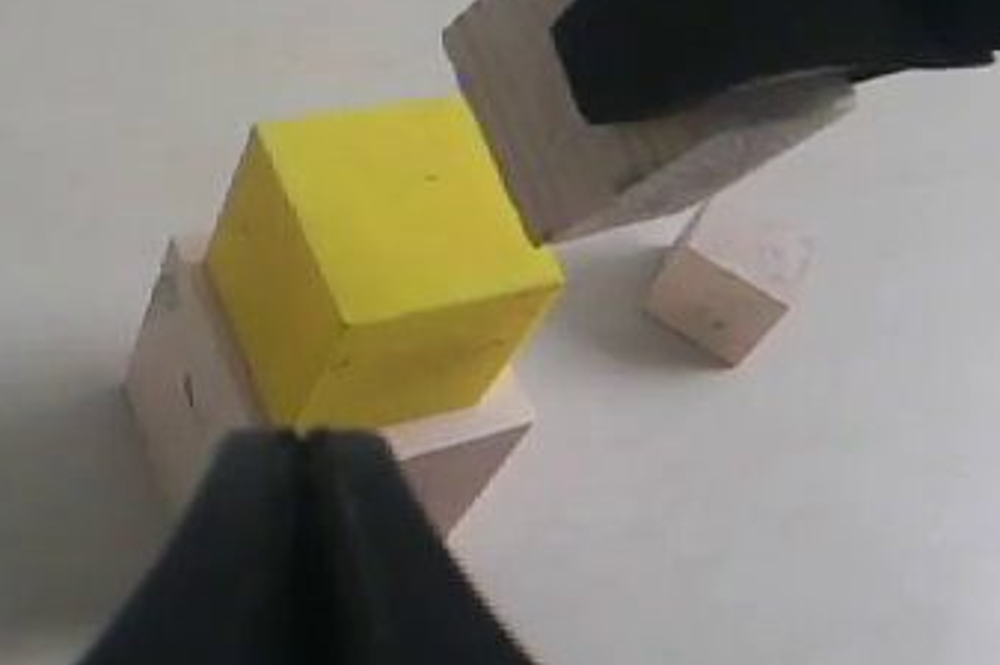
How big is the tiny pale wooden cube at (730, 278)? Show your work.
Actual size ≈ 5.0 cm
Endpoints: (692, 339), (767, 221)
Apparent size = √((767 - 692)² + (339 - 221)²) = 140 px
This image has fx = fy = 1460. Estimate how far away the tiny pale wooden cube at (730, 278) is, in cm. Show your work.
Depth = focal length × actual size / apparent size = 1460 × 5.0 / 140 = 52.1 cm
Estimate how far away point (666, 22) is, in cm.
23.8
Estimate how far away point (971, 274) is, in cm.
59.3
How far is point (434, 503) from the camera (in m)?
0.414
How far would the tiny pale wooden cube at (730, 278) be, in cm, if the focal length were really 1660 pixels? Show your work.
Depth = focal length × actual size / apparent size = 1660 × 5.0 / 140 = 59.3 cm
